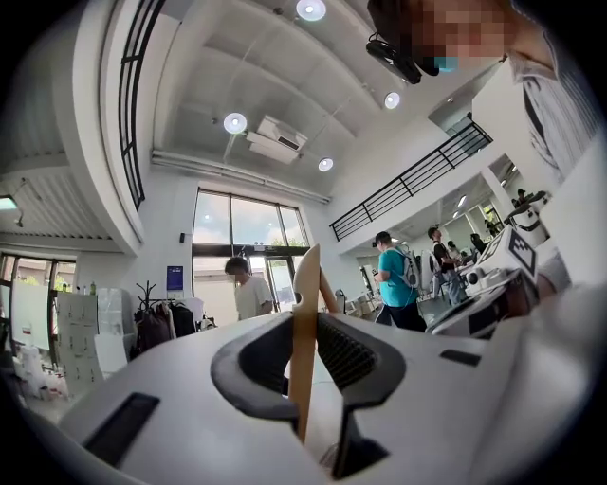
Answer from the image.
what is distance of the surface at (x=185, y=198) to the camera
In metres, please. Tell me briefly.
Estimated at 2.82 m.
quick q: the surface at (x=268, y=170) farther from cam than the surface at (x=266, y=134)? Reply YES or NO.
YES.
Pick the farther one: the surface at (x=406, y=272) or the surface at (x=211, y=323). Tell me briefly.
Farther: the surface at (x=211, y=323)
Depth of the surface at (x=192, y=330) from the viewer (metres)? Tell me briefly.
I'd estimate 1.77 m.
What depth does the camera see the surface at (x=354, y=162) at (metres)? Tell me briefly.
Depth: 5.09 m.
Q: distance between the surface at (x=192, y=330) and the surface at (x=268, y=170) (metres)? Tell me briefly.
Somewhere around 5.32 m.
